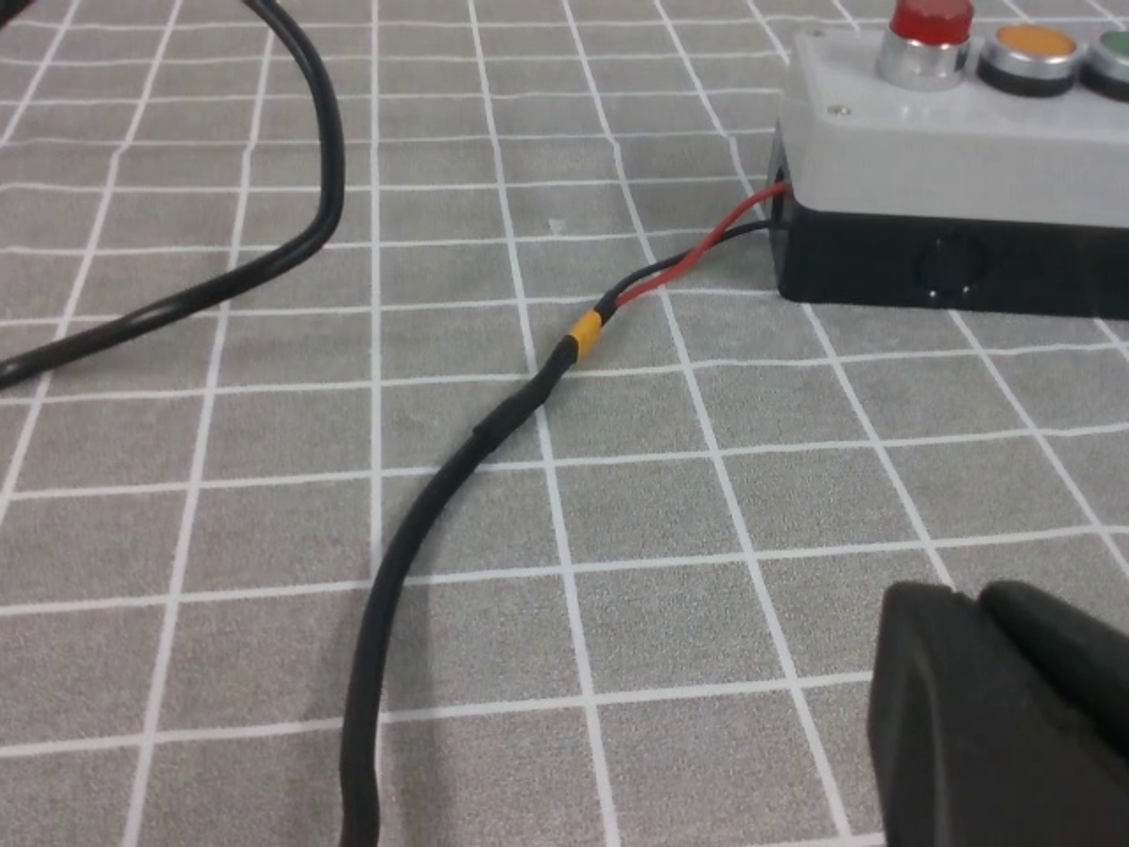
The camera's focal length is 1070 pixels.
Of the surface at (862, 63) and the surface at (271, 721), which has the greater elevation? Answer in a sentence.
The surface at (862, 63) is higher.
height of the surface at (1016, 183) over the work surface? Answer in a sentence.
Its height is 4.8cm.
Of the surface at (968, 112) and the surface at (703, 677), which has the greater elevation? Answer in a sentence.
It's the surface at (968, 112).
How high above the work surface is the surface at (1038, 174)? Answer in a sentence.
Its height is 5.2cm.
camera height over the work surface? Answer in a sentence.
The camera is at 21.3cm.
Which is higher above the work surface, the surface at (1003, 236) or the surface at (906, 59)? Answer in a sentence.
It's the surface at (906, 59).
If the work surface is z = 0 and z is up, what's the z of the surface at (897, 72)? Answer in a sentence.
It's 7.0cm up.
